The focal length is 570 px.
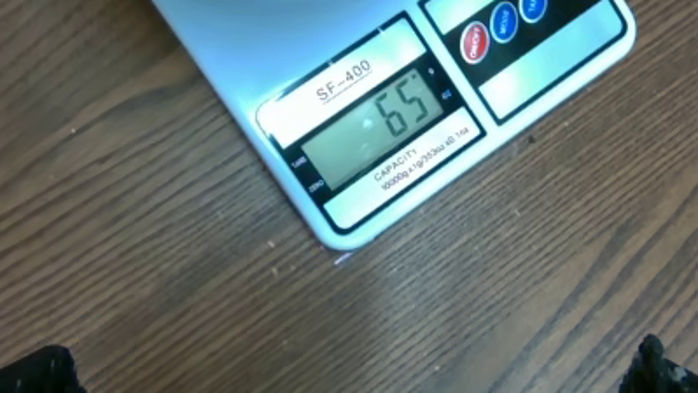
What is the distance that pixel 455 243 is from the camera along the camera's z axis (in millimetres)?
226

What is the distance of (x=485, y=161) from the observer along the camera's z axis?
22.8 cm

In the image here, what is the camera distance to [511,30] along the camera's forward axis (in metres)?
0.214

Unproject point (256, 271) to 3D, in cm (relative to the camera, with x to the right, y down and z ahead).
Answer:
(-3.5, 2.9, 22.0)

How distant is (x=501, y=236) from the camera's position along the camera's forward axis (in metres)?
0.227

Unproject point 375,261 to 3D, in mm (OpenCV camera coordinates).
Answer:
(10, 25, 223)

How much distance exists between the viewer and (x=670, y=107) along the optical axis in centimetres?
23.5

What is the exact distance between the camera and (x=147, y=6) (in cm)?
22.4

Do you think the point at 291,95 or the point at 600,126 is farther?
the point at 600,126

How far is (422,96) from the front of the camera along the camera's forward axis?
21.0 centimetres

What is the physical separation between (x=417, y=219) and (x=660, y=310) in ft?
0.351

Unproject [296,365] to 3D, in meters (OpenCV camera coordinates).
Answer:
(-0.020, 0.064, 0.219)

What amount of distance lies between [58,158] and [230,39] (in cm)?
8.1

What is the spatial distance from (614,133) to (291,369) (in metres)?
0.162

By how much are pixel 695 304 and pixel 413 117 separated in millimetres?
141

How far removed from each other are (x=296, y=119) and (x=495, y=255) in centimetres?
9.5

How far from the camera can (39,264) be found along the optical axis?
21.5 centimetres

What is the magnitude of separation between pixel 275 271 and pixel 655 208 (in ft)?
0.516

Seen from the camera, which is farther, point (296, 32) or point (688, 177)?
point (688, 177)

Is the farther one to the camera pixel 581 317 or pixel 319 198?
pixel 581 317

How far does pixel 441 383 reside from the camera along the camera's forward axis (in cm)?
22.2
